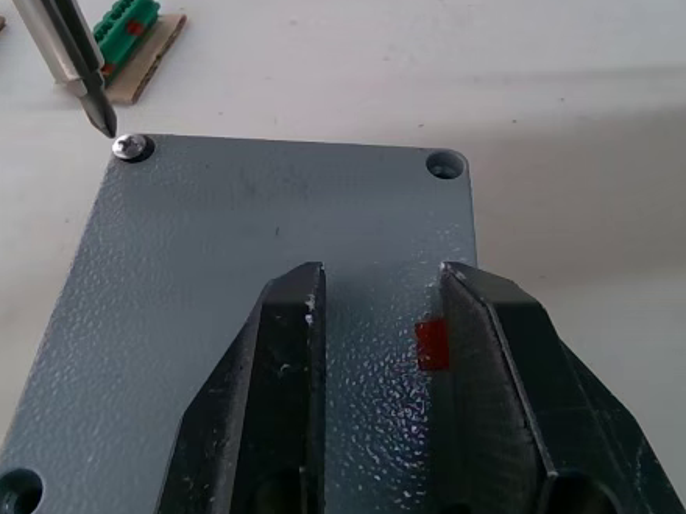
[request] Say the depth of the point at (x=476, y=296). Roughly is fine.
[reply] about 9 cm
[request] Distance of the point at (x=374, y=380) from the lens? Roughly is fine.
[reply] about 10 cm
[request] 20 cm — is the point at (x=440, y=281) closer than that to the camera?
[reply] yes
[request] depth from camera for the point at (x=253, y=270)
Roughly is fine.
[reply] about 11 cm
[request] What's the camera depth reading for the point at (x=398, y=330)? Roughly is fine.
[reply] about 10 cm
